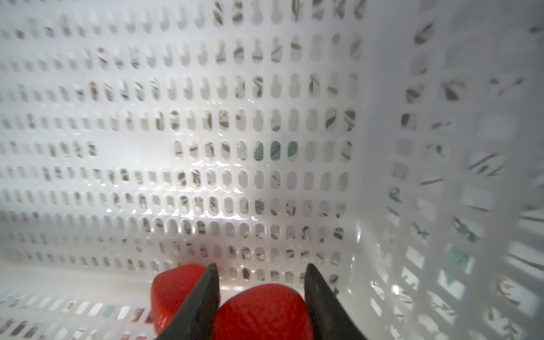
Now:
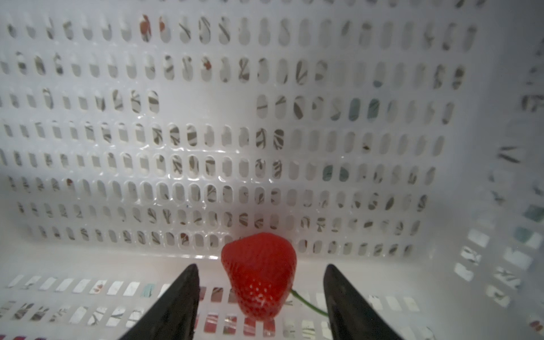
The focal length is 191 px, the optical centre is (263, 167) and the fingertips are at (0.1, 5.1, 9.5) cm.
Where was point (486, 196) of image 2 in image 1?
[385, 231]
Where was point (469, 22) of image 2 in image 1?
[349, 70]
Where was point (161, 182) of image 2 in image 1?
[105, 215]
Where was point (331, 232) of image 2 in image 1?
[257, 261]
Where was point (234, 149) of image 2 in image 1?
[160, 187]
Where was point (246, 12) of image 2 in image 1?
[170, 74]
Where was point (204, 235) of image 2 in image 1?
[146, 261]
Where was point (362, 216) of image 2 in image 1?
[282, 246]
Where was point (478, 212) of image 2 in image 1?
[381, 246]
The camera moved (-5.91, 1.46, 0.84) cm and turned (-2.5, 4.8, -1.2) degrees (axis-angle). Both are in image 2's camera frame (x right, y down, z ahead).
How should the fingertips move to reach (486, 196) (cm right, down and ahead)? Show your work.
In image 1: (385, 231)
Lens distortion: small
Without the rotation = (385, 231) rotated by (2.5, -4.8, 1.2) degrees = (361, 221)
Shift in x = 361 - 486 = -125 px
Pixels from centre = 361 - 263 = 98 px
Depth = (focal length * move right - pixels from centre * move ahead) / shift = (191 * (-5.91) - 98 * 0.84) / (-125) = (-1128.81 - 82.32) / (-125) = -1211.13 / (-125) = 9.7 cm
Right of the camera = (x - centre x) * depth / focal length = (486 - 263) * 9.7 / 191 = 11.3 cm
Down from the camera = (y - centre y) * depth / focal length = (196 - 167) * 9.7 / 191 = 1.5 cm
From the fingertips = (right, down, depth) - fingertips = (11.3, 1.5, 9.7) - (0.1, 5.1, 9.5) = (11.2, -3.6, 0.2) cm
Would the fingertips close on that exact spot? no
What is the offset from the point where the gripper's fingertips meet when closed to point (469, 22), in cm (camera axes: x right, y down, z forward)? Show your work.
In image 1: (349, 70)
Lens distortion: small
Without the rotation = (349, 70) rotated by (2.5, -4.8, 1.2) degrees = (334, 64)
Shift in x = 334 - 469 = -135 px
Pixels from centre = 334 - 263 = 71 px
Depth = (focal length * move right - pixels from centre * move ahead) / shift = (191 * (-5.91) - 71 * 0.84) / (-135) = (-1128.81 - 59.64) / (-135) = -1188.45 / (-135) = 8.8 cm
Right of the camera ≈ 9.6 cm
Down from the camera ≈ -6.2 cm
From the fingertips = (right, down, depth) - fingertips = (9.6, -6.2, 8.8) - (0.1, 5.1, 9.5) = (9.5, -11.3, -0.7) cm
Would the fingertips close on that exact spot? no
